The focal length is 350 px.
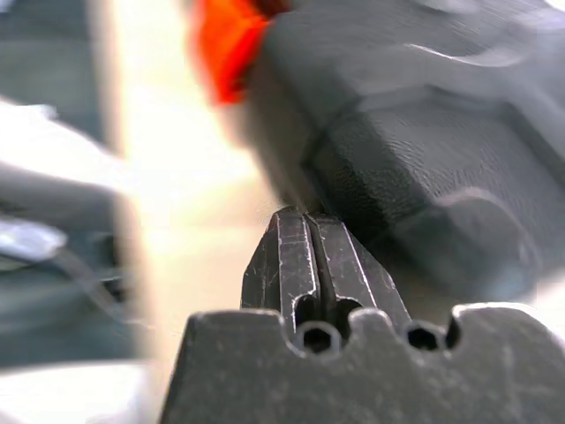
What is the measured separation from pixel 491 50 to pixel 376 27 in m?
0.044

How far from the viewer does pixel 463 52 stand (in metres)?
0.117

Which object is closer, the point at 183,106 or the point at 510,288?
the point at 510,288

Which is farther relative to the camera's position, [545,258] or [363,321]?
[545,258]

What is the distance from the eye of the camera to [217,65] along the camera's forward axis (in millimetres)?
143

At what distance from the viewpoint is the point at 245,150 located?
0.153 meters

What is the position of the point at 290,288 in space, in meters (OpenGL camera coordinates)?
(0.002, -0.014, -0.062)

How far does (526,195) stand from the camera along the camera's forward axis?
94 mm

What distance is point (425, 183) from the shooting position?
8.5 cm

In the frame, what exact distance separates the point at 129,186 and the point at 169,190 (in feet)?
0.050

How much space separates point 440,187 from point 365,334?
0.049 metres

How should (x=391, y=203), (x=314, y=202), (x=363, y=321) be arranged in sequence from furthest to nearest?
(x=314, y=202), (x=391, y=203), (x=363, y=321)

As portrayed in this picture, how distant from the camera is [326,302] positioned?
6.3cm

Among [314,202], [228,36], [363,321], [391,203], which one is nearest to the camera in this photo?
[363,321]

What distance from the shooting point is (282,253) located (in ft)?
0.231

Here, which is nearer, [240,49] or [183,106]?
[240,49]

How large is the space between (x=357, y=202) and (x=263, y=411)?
0.059 m

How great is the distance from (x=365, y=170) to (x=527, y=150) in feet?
0.179

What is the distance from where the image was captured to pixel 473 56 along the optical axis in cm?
11.7

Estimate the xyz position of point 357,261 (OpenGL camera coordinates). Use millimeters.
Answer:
(16, -10, -70)

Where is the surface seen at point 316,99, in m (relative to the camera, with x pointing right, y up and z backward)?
(0.010, 0.031, -0.098)

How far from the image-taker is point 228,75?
139 millimetres

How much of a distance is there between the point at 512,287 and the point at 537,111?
0.062 m
